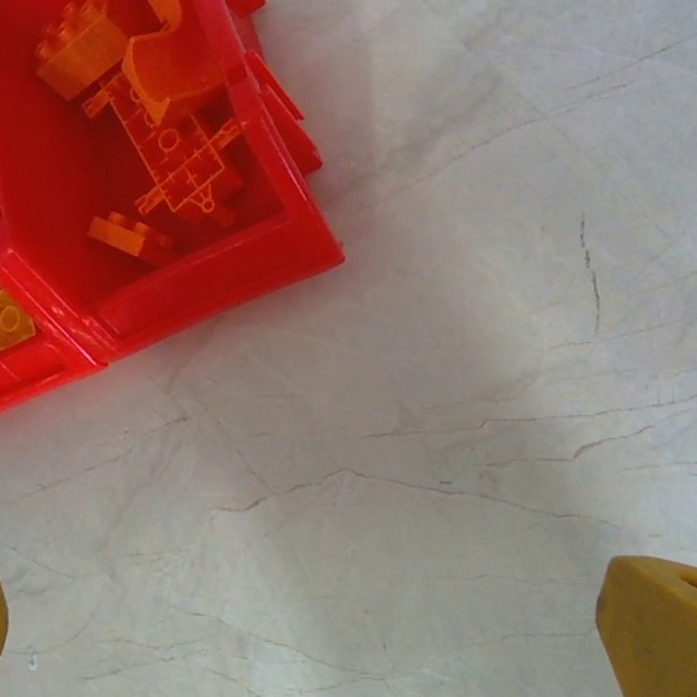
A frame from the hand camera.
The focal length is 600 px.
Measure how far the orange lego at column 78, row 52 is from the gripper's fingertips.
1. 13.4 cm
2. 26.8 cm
2
